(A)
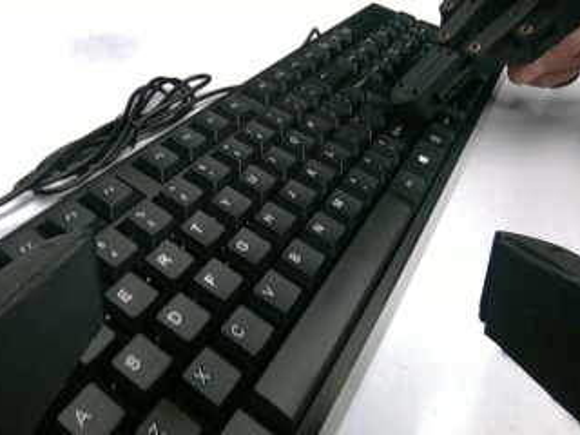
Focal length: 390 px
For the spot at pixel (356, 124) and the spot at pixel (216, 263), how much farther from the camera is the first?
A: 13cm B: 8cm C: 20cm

B: 8cm

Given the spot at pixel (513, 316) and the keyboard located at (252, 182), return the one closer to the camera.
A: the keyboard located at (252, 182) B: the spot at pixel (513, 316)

B: the spot at pixel (513, 316)

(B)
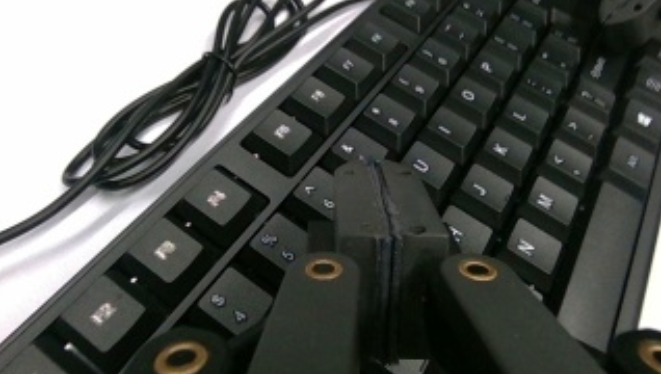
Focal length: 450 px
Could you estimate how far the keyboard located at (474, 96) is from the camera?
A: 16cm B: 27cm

A: 16cm

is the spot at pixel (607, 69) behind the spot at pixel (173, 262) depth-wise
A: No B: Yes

B: Yes

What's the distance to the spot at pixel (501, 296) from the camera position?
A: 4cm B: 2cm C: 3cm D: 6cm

D: 6cm

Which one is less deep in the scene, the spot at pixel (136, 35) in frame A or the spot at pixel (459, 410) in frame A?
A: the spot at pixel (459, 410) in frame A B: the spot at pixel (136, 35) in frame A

A: the spot at pixel (459, 410) in frame A

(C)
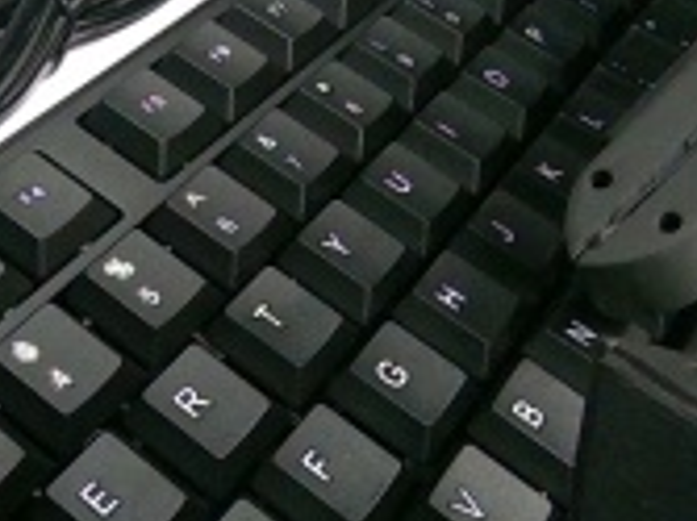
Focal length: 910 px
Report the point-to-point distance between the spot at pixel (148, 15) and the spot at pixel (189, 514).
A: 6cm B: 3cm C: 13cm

C: 13cm

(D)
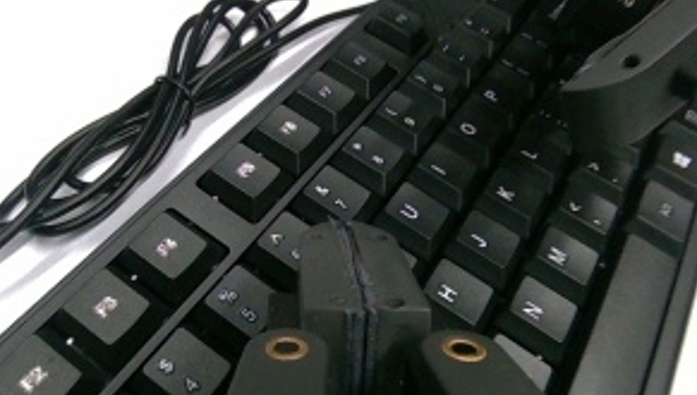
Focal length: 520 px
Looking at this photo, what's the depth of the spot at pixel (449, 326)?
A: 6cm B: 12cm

B: 12cm

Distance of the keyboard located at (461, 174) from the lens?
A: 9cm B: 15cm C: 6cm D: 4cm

B: 15cm

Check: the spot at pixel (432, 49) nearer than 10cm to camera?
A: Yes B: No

B: No

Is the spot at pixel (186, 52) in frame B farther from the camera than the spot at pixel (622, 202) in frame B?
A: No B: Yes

B: Yes

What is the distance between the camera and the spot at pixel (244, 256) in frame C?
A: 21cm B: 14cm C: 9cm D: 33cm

B: 14cm

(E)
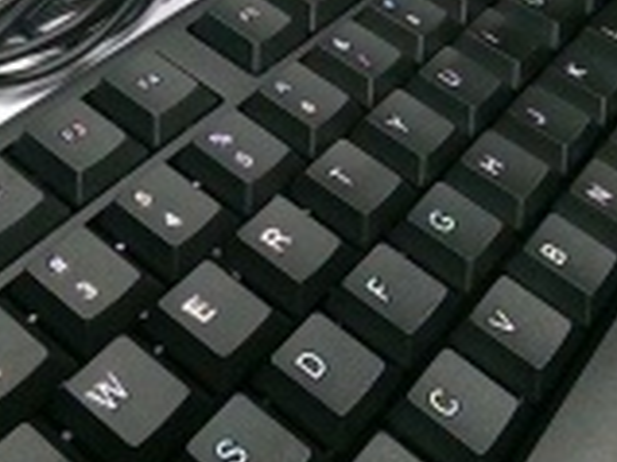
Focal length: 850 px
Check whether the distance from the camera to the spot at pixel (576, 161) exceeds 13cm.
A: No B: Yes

B: Yes

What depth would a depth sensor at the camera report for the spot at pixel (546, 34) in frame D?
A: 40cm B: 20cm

B: 20cm

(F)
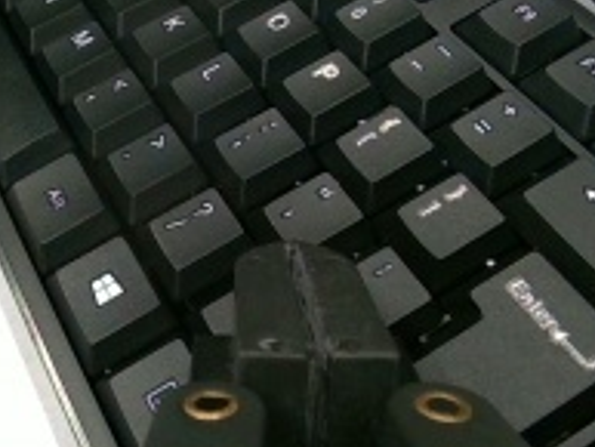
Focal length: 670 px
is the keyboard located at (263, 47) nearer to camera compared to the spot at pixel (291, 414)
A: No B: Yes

A: No

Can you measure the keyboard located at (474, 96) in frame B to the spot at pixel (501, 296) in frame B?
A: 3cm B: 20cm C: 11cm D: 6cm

C: 11cm

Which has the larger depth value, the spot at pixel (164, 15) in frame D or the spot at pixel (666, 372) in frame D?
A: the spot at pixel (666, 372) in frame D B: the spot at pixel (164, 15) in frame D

B: the spot at pixel (164, 15) in frame D

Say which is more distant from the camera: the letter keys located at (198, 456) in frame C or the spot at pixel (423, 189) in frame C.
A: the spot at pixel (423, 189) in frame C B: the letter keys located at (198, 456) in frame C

A: the spot at pixel (423, 189) in frame C

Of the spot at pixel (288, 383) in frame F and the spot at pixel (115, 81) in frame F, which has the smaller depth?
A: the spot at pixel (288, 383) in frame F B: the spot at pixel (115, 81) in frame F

A: the spot at pixel (288, 383) in frame F

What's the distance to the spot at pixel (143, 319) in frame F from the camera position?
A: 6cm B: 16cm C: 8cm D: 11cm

D: 11cm

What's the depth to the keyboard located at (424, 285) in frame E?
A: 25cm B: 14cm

B: 14cm

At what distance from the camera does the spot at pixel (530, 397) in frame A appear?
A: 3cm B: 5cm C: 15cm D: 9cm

C: 15cm

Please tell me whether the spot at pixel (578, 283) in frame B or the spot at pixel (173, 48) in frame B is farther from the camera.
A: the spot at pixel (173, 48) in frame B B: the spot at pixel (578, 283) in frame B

A: the spot at pixel (173, 48) in frame B

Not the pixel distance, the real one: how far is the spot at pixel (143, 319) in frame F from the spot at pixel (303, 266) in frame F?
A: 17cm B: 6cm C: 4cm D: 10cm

C: 4cm

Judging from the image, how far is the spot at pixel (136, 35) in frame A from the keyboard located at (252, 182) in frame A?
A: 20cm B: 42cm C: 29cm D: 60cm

A: 20cm

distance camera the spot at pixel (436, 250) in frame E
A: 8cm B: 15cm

B: 15cm

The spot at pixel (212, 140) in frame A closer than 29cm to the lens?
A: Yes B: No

A: Yes

